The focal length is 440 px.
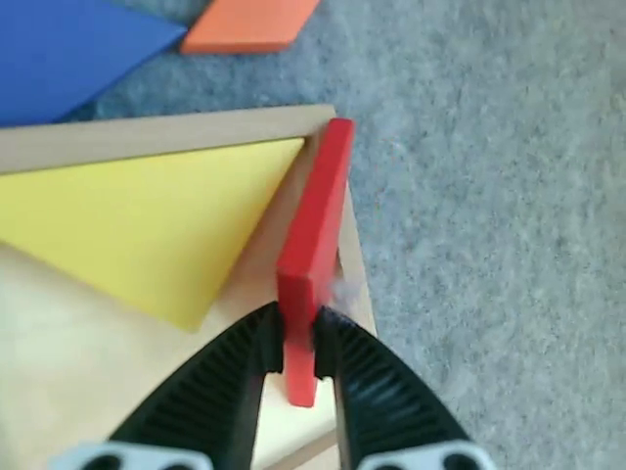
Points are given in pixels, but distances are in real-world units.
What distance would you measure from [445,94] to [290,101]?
0.075 meters

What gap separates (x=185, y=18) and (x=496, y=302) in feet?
0.568

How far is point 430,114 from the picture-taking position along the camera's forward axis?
183mm

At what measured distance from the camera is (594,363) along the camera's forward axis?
0.843ft

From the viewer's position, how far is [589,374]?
0.835 feet

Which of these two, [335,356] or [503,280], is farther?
[503,280]

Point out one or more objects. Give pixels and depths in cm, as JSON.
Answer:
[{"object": "tray", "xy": [118, 132], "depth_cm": 11.2}]

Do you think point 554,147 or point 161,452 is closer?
point 161,452

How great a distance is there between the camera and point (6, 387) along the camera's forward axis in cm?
10.5

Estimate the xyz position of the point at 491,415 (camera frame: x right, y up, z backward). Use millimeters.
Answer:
(78, -84, -208)

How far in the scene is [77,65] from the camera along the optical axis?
0.109 m

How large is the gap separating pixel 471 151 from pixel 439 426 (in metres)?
0.143

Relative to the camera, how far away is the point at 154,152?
11.7 cm

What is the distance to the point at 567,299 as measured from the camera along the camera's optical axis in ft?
0.789

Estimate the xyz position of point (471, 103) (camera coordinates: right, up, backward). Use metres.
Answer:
(0.065, 0.059, -0.197)

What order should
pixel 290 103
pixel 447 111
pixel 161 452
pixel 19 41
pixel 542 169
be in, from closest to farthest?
pixel 161 452
pixel 19 41
pixel 290 103
pixel 447 111
pixel 542 169

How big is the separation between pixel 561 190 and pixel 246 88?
17.9cm

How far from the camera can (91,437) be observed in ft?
0.381
